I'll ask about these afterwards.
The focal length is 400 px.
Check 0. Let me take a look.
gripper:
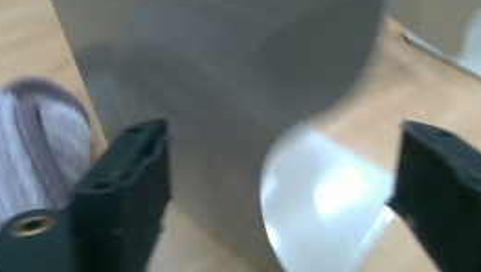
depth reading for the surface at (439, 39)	12in
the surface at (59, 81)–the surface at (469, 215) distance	10in
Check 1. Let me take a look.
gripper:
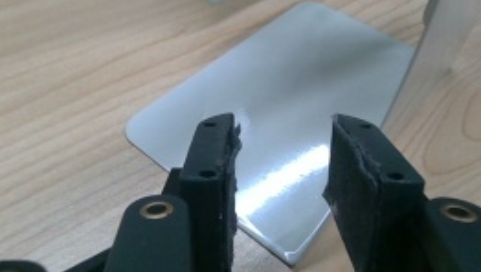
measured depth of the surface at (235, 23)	8in
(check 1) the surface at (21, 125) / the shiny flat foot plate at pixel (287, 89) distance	4in
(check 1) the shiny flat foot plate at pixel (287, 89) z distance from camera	7in
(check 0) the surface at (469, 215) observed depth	3in
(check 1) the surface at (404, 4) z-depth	9in
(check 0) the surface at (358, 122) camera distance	9in
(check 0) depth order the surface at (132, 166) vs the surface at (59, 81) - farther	the surface at (59, 81)
